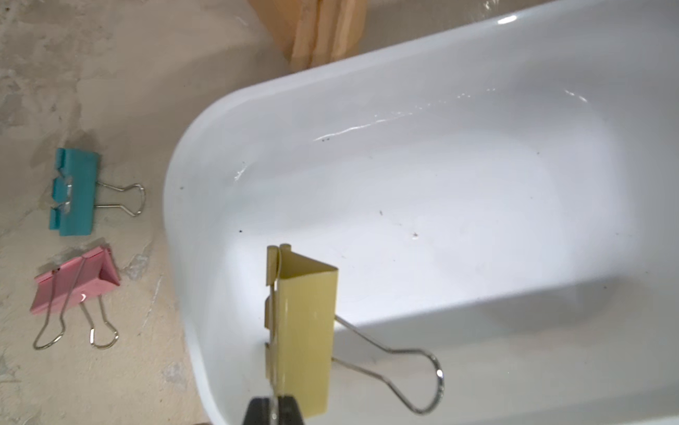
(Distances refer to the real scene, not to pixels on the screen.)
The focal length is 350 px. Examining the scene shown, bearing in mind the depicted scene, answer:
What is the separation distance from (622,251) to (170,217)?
0.780ft

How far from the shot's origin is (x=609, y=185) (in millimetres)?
221

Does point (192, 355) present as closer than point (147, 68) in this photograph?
Yes

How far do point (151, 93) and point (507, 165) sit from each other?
0.212 metres

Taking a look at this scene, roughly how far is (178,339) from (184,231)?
0.309ft

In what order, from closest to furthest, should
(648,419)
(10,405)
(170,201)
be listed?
(170,201), (648,419), (10,405)

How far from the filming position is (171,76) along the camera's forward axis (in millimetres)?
200

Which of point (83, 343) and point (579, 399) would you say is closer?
point (579, 399)

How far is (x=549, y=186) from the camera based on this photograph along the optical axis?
0.716 feet

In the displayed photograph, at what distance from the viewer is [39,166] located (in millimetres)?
193

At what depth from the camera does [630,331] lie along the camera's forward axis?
0.208 meters

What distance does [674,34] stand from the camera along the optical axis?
6.74 inches

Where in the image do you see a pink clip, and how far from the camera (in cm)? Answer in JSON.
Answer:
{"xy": [78, 280], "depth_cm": 18.7}

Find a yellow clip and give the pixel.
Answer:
(303,328)

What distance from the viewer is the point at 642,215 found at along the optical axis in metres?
0.216

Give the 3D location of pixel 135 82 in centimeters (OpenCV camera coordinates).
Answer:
(-12.7, -7.6, 19.9)

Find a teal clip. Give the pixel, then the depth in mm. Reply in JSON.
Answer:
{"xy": [75, 192], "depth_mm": 185}

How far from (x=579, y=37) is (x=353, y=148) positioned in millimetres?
111

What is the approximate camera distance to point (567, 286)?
22.1 cm

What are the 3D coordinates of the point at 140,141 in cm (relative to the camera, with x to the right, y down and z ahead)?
(-12.4, -4.2, 20.0)
